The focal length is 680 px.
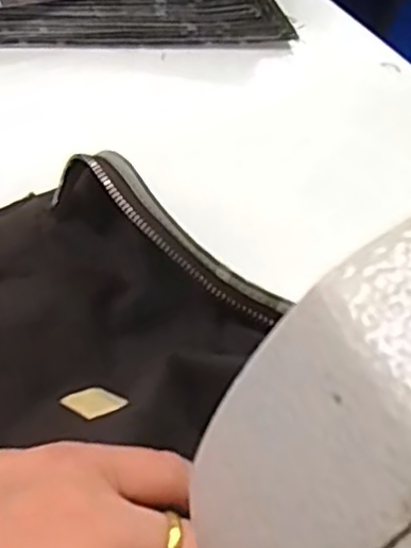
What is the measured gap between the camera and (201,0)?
0.483 metres

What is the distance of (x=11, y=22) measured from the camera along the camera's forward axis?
0.447 m

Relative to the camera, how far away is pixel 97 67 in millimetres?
470

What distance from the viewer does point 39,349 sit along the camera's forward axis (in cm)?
30.3
